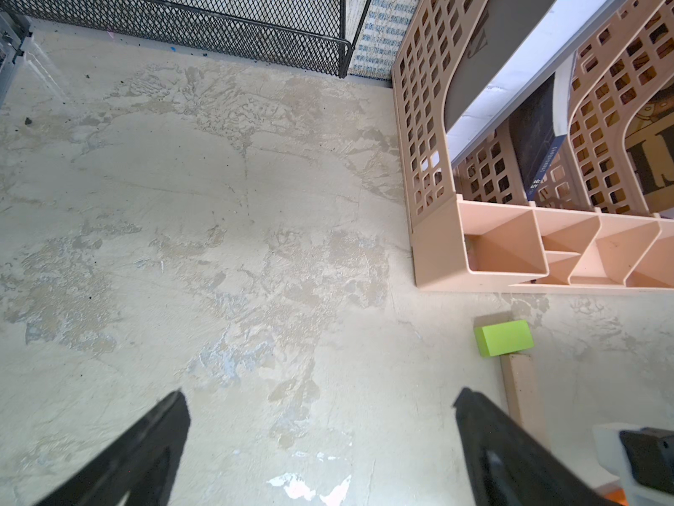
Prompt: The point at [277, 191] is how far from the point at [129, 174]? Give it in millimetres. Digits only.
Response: 152

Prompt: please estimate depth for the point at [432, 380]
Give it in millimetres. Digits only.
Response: 299

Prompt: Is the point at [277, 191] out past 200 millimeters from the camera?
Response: Yes

